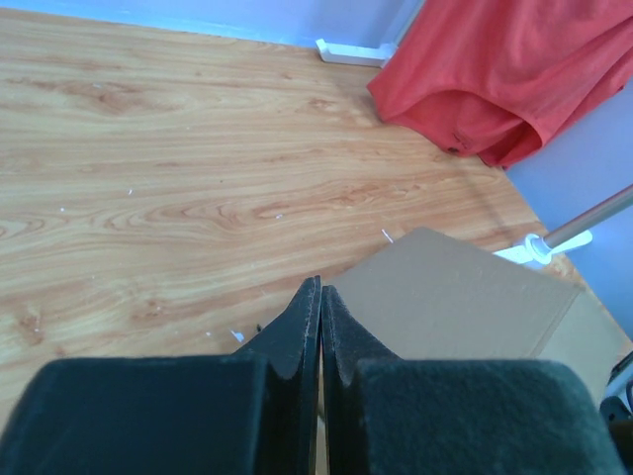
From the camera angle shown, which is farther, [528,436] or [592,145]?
[592,145]

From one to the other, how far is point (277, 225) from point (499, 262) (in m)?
0.248

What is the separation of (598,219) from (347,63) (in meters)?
0.503

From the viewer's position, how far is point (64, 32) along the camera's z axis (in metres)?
0.487

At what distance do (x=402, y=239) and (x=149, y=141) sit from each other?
1.040 ft

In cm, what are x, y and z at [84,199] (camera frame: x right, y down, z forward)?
(-23.7, -4.2, 38.1)

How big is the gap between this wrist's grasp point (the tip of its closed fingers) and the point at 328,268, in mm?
312

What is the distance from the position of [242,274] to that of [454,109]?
47.1cm

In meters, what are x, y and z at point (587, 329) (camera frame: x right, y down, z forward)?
(0.232, 0.077, 0.334)

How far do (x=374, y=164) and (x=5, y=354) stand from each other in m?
0.496

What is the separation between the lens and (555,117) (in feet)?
2.079

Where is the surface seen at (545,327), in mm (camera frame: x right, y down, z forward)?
(181, 70, 311)

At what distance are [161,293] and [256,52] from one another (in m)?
0.455

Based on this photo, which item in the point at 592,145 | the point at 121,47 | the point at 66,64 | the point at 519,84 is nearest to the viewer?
the point at 66,64

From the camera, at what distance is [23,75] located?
0.427 metres

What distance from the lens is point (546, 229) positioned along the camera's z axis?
2.382 ft

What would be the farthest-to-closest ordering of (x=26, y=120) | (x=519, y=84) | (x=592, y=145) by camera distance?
(x=592, y=145) > (x=519, y=84) > (x=26, y=120)

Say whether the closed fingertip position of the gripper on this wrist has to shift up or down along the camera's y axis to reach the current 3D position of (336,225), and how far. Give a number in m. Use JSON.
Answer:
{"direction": "up", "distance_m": 0.039}

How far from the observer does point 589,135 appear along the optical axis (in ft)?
2.273

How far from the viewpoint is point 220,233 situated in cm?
42.5

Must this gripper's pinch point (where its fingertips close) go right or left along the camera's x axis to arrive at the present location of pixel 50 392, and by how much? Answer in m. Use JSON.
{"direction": "left", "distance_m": 0.022}

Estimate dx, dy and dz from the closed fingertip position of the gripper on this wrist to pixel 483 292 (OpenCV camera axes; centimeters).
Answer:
(14.7, 2.8, 20.0)

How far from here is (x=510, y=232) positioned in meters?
0.665

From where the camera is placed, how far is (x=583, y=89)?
0.595 meters

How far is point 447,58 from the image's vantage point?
22.78 inches

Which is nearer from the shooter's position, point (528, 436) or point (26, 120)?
point (528, 436)

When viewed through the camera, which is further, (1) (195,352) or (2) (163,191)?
(2) (163,191)
